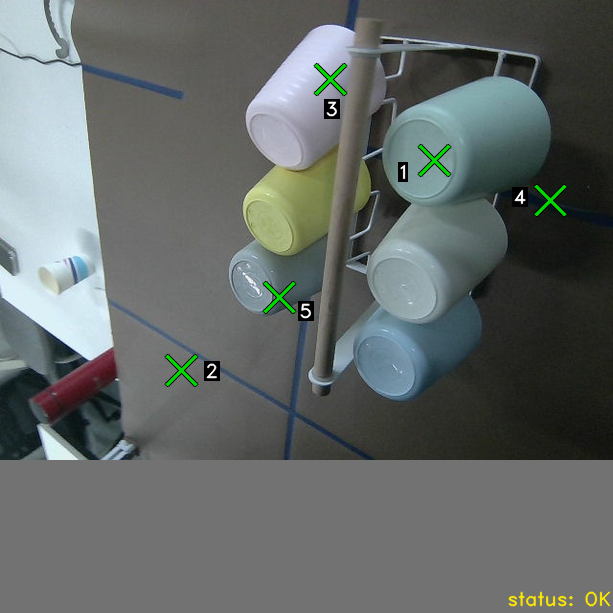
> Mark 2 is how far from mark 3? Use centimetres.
Approximately 62.2 centimetres
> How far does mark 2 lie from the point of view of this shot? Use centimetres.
Approximately 76.0 centimetres
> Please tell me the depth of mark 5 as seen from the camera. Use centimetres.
Approximately 34.3 centimetres
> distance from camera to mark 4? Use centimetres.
Approximately 36.4 centimetres
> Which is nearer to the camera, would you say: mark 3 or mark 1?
Mark 1
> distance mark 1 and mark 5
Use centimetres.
Approximately 16.3 centimetres
